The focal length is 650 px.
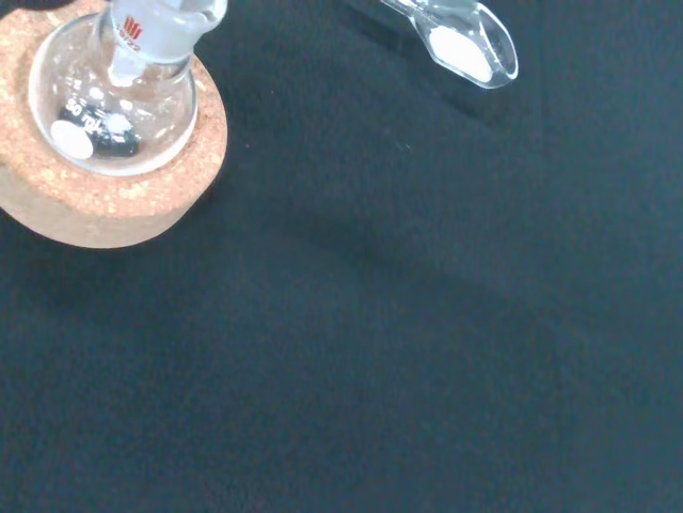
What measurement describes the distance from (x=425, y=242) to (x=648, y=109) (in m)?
0.249

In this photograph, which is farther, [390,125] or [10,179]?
[390,125]

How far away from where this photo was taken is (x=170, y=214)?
21.3cm

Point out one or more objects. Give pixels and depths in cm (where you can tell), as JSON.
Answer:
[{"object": "clear scoop", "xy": [464, 43]}, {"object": "flask", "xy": [112, 106], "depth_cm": 19.3}]

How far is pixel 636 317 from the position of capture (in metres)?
0.375

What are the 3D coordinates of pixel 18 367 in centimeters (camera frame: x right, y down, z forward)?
(-9.9, 3.3, 20.0)

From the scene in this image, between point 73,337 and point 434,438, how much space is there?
5.87 inches

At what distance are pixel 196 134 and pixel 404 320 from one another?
0.400 feet

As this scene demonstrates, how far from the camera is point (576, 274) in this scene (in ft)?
1.178

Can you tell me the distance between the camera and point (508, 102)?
1.229 ft

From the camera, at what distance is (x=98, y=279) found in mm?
221

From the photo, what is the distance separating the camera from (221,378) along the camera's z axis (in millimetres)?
233

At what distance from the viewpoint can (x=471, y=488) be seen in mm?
277

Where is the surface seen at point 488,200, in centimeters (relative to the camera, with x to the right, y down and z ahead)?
(7.5, -3.0, 33.9)

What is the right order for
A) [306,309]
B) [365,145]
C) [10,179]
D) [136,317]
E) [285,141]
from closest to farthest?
[10,179]
[136,317]
[306,309]
[285,141]
[365,145]

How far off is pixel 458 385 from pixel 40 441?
0.170m

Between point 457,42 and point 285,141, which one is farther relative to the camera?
point 457,42

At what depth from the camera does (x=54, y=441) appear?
0.199 metres
